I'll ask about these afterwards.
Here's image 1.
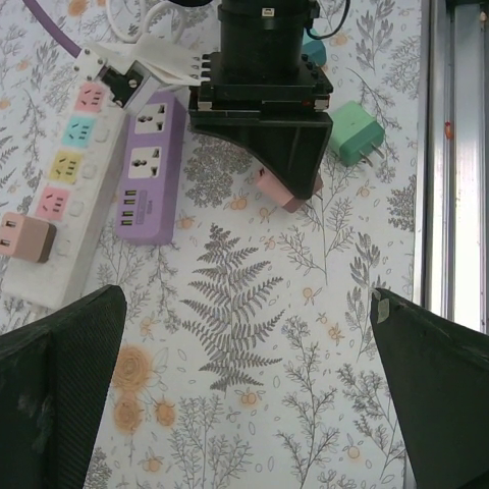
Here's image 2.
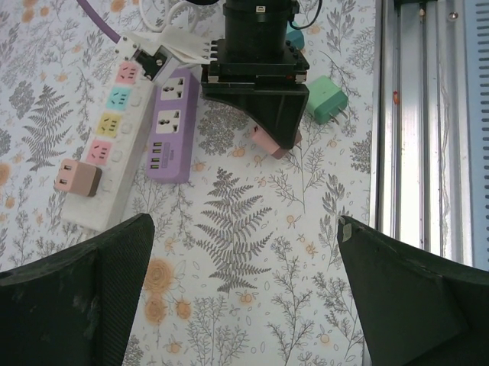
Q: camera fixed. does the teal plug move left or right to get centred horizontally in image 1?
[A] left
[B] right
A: [A] left
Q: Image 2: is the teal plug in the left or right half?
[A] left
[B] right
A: [B] right
